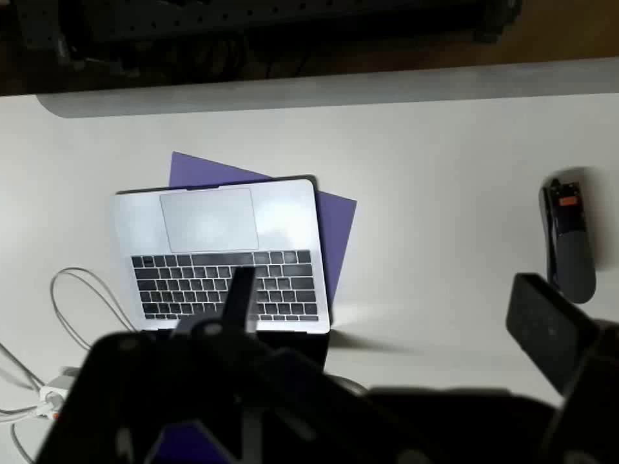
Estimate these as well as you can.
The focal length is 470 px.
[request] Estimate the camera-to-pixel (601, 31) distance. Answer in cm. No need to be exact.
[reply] 117 centimetres.
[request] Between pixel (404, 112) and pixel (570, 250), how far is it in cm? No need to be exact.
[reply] 23 centimetres.
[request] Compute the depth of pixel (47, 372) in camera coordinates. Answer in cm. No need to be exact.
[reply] 82 centimetres.
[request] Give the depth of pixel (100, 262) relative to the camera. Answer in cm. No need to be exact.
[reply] 72 centimetres.
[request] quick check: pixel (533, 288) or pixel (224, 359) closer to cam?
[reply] Pixel (224, 359).
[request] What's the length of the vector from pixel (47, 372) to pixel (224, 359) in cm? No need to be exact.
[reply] 86 centimetres.
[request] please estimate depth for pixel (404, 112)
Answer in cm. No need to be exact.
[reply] 55 centimetres.
